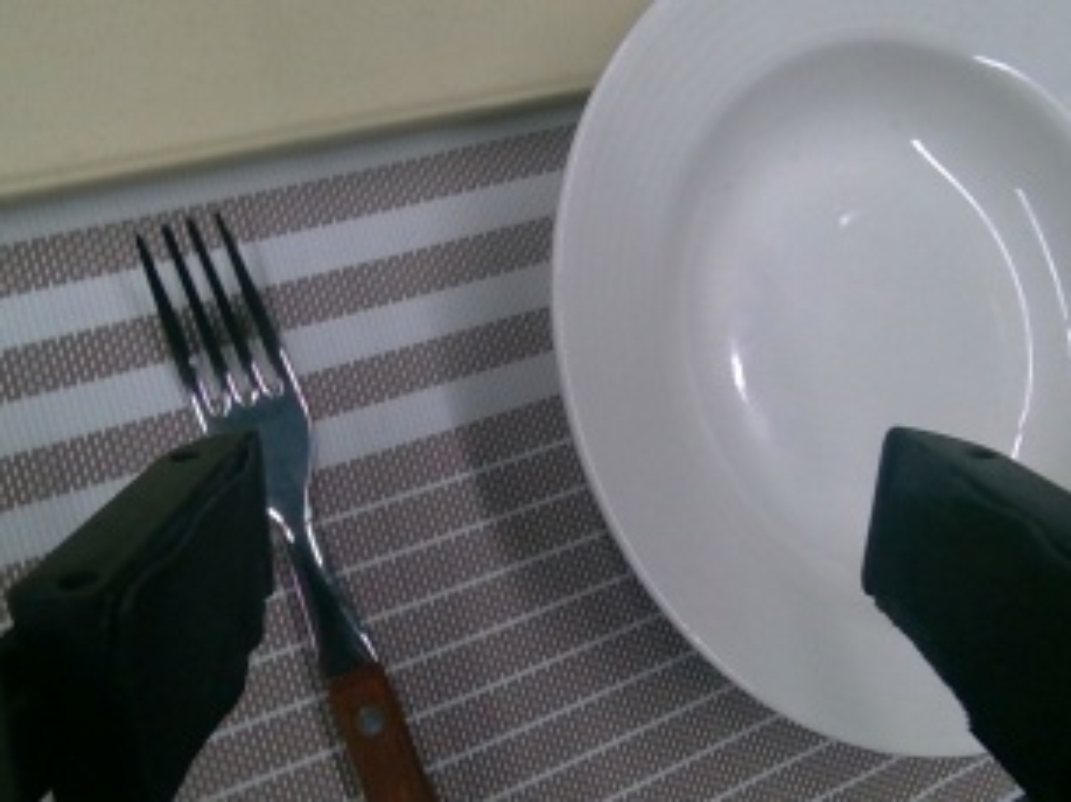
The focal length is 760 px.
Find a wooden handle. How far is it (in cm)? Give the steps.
Position in the image: (362, 702)
Edges: (358, 770), (413, 749)
Apparent span = sqrt((413 - 358)^2 + (770 - 749)^2) = 59 px
True span: about 1.3 cm
Depth = focal length * true span / apparent span = 760 * 1.3 / 59 = 16.7 cm
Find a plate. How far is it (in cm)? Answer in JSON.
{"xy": [894, 222], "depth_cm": 22.2}
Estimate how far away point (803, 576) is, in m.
0.190
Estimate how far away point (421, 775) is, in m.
0.176
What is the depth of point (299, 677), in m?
0.177
